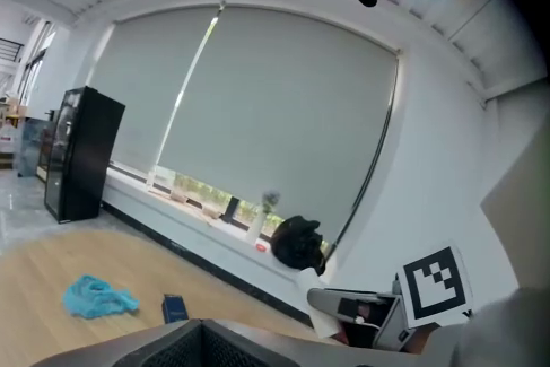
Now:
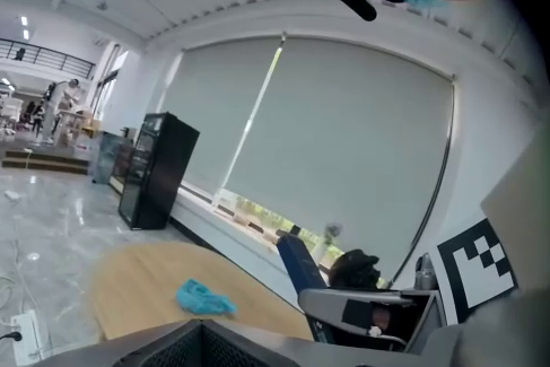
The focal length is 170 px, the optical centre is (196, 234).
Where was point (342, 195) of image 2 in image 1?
[279, 163]
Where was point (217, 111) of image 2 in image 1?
[147, 83]
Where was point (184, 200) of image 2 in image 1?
[116, 182]
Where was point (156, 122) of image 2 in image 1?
[75, 98]
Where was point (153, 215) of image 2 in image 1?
[81, 202]
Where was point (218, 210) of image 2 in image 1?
[153, 189]
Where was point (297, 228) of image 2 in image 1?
[236, 200]
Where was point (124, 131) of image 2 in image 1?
[50, 114]
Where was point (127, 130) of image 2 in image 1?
[52, 113]
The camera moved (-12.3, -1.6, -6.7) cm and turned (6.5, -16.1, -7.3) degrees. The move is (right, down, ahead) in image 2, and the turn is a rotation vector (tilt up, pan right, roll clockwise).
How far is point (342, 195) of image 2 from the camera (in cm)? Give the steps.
Match in image 1: (279, 163)
Lens distortion: too large to triangulate
Depth by eye ≈ 103.5 cm
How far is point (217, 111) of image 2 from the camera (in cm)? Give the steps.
Match in image 1: (147, 83)
Lens distortion: too large to triangulate
Depth by eye ≈ 169.0 cm
